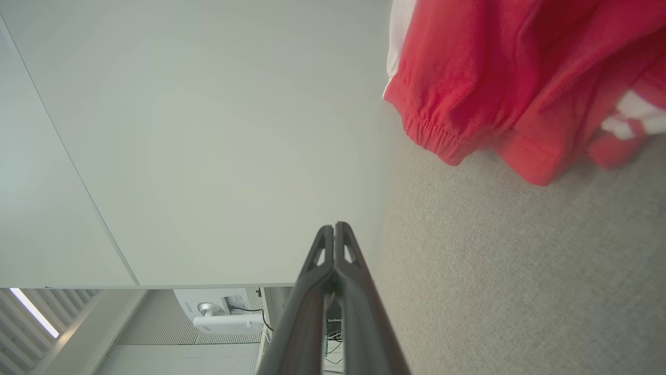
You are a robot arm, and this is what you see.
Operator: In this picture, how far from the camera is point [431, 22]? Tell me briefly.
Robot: Close to 10.8 centimetres.
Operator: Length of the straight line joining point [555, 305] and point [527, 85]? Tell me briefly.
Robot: Straight line: 12.2 centimetres.
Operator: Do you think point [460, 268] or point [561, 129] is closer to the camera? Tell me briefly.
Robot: Point [561, 129], I think.
